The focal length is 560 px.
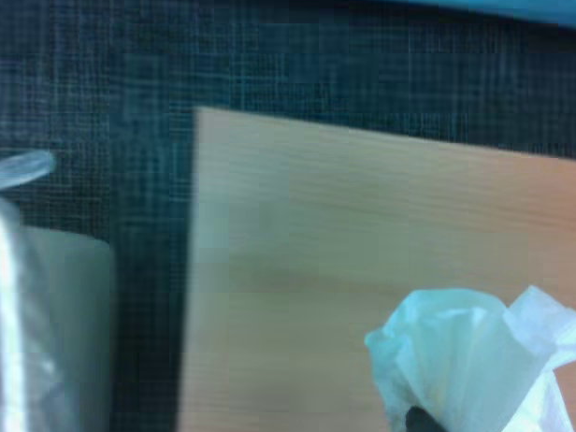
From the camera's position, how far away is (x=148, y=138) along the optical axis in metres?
0.699

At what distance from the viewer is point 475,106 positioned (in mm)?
771

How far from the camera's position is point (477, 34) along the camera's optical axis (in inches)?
30.46

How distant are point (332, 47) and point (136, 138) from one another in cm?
28.3

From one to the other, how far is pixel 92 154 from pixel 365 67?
369 mm

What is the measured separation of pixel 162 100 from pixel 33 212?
20.5cm

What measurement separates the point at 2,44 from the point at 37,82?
0.062m

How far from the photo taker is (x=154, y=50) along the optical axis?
706mm

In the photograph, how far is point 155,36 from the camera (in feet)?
2.317

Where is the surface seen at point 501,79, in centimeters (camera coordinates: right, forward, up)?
(29.4, 77.5, 18.7)

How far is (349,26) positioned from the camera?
29.72 inches

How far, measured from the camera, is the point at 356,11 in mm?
757

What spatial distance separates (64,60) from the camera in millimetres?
693

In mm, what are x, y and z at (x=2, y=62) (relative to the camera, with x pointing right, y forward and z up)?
(-343, 686, 185)
